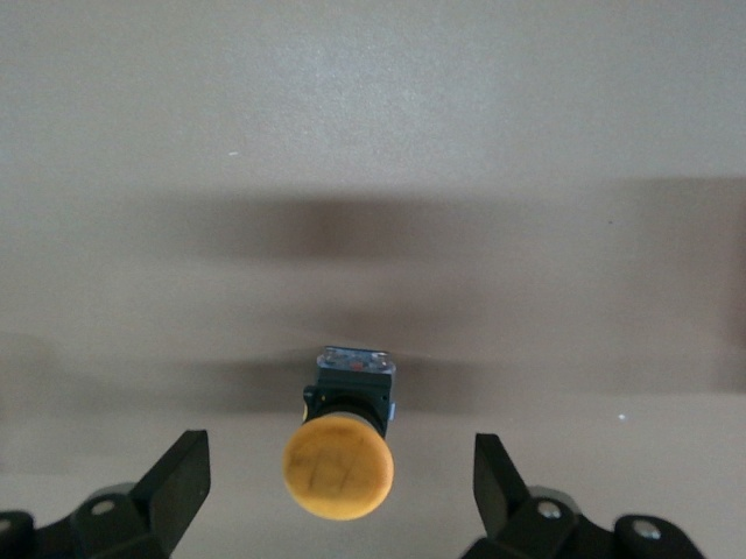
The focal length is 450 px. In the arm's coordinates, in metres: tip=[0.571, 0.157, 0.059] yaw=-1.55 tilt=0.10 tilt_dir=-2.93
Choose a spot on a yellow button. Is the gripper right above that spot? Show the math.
Yellow button: pixel (338, 462)
Spot straight below the gripper: (346, 445)
Error right in the image: about -0.002 m
Error up in the image: about 0.002 m
Image right, in the arm's axes = (cos(yaw), sin(yaw)) = (cos(-1.55), sin(-1.55)) = (0.021, -1.000)
Image up, in the arm's axes = (-sin(yaw), cos(yaw)) = (1.000, 0.021)
Move = error right * image right + error up * image up = -0.002 * (0.021, -1.000) + 0.002 * (1.000, 0.021) = (0.002, 0.002) m
Goal = tip + move = (0.571, 0.157) + (0.002, 0.002) = (0.573, 0.159) m
Length of the move = sqrt(0.002^2 + 0.002^2) = 0.003 m
Lined up (within 0.02 m)? 0.003 < 0.02, so yes
